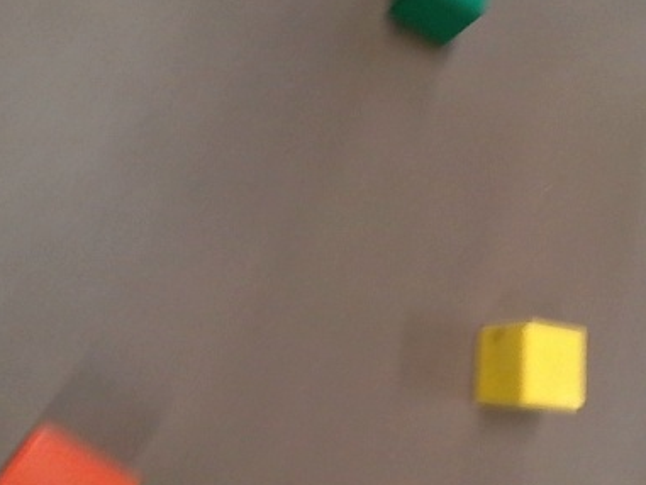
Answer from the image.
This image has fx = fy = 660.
1. In image coordinates where x increases rightward, what sign, positive or negative, does the horizontal displacement from the orange block near (56, 470) to the yellow cube near (531, 362) have?
Positive
2. If I tell a helper to swap the yellow cube near (531, 362) with the orange block near (56, 470), in which direction would they carry the yellow cube near (531, 362) across the image, right or left?
Left
3. If y grows downward from the top of the photo, does the orange block near (56, 470) have a smaller y than the yellow cube near (531, 362)?
No
